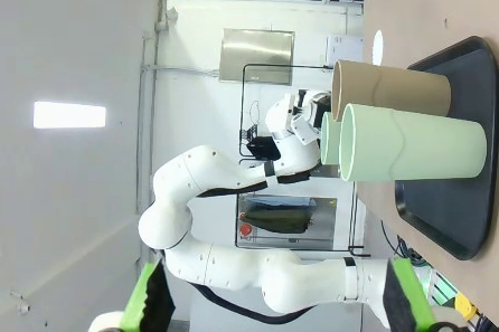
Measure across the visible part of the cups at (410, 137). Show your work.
Physical size ≈ 7.3 cm
Endpoints: (409, 112), (412, 179)
Size in the image = √((412 − 409)² + (179 − 112)²) = 67 px
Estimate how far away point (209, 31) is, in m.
4.500
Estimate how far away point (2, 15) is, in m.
1.855
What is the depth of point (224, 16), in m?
4.498
